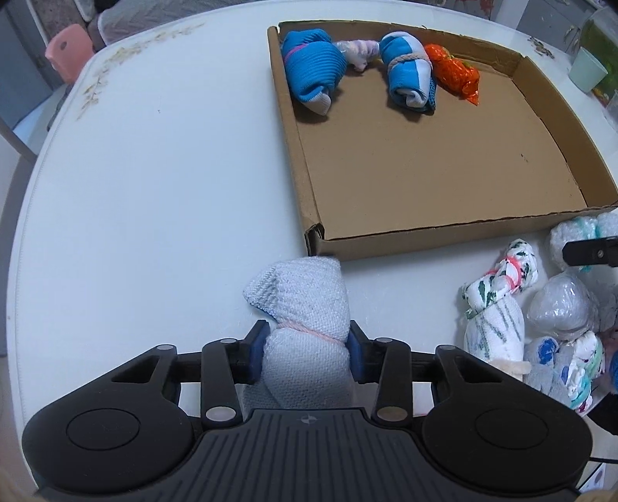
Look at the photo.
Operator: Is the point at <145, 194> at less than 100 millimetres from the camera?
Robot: No.
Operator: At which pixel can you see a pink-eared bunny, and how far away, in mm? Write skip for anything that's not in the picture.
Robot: skip
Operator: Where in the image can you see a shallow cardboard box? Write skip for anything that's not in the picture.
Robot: <309, 181>
